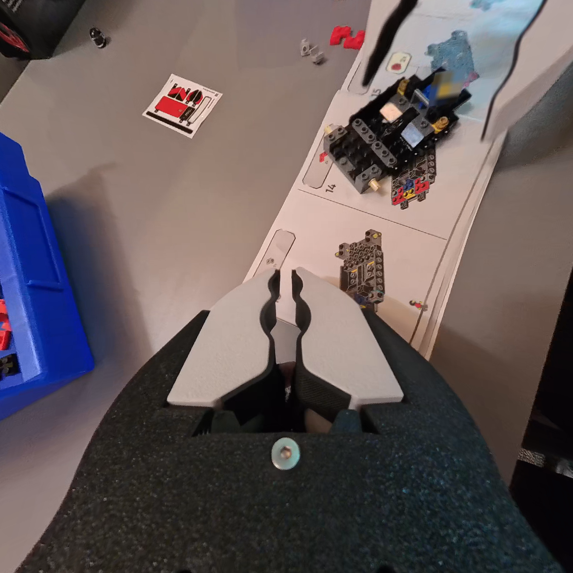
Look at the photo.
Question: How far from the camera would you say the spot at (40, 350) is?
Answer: Estimated at 13.9 cm.

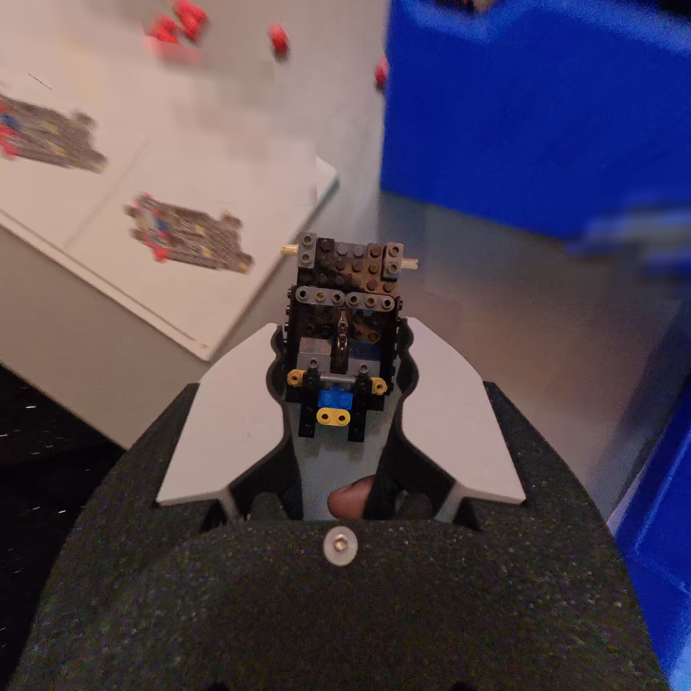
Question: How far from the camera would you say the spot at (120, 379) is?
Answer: Estimated at 15.6 cm.

